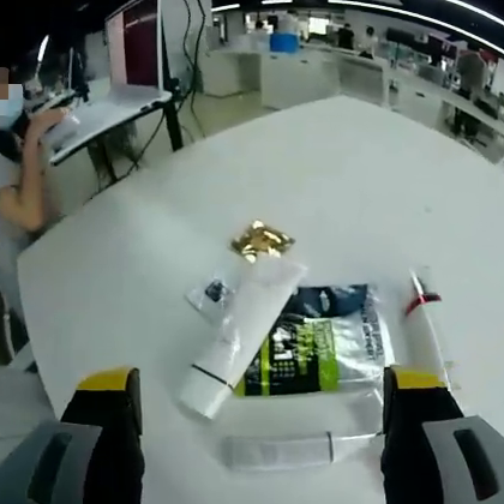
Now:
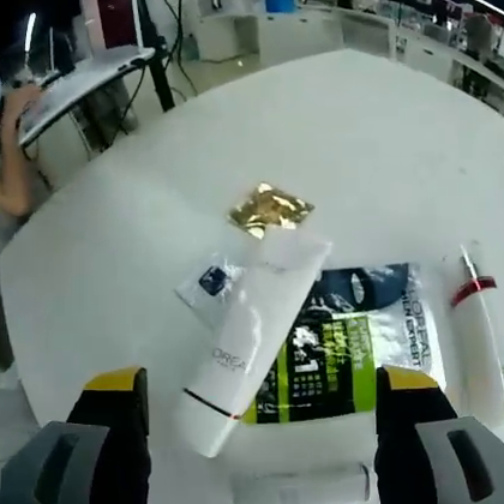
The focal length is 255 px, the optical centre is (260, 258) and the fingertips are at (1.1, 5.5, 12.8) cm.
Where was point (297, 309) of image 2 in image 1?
[278, 314]
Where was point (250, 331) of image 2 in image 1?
[242, 327]
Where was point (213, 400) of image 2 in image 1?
[215, 372]
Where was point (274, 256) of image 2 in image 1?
[263, 275]
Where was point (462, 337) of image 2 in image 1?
[412, 340]
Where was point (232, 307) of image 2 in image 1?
[229, 310]
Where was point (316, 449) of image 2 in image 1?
[290, 418]
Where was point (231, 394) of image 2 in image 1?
[227, 370]
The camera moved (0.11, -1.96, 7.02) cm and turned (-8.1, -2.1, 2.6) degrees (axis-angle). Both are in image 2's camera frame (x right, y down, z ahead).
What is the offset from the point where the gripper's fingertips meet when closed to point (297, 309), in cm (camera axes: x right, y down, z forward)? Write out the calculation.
Same point in image 1: (278, 314)
Lens distortion: small
With the camera's turn undone = (278, 314) rotated by (8.1, 2.1, -2.6) degrees = (289, 276)
Parallax in y = 276 − 309 = -33 px
Pixels from centre = 276 − 258 = 18 px
Depth = (focal length × move down − pixels from centre × move ahead) ÷ parallax = (255 × (-1.96) − 18 × 7.02) ÷ (-33) = (-499.8 − 126.36) ÷ (-33) = -626.16 ÷ (-33) = 19.0 cm
Right of the camera = (x − centre x) × depth ÷ focal length = (297 − 260) × 19.0 ÷ 255 = 2.8 cm
Down from the camera = (y − centre y) × depth ÷ focal length = (309 − 258) × 19.0 ÷ 255 = 3.8 cm
Offset = (right, down, depth) − fingertips = (2.8, 3.8, 19.0) − (1.1, 5.5, 12.8) = (1.7, -1.7, 6.2) cm
Is that point where the fingertips would close? no
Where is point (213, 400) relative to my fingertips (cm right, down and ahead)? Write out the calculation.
Same point in image 1: (215, 372)
Lens distortion: too large to triangulate
Depth ≈ 13.8 cm
Right of the camera ≈ -2.9 cm
Down from the camera ≈ 8.7 cm
Offset = (right, down, depth) − fingertips = (-2.9, 8.7, 13.8) − (1.1, 5.5, 12.8) = (-4.0, 3.2, 1.0) cm
Is that point where the fingertips would close? no
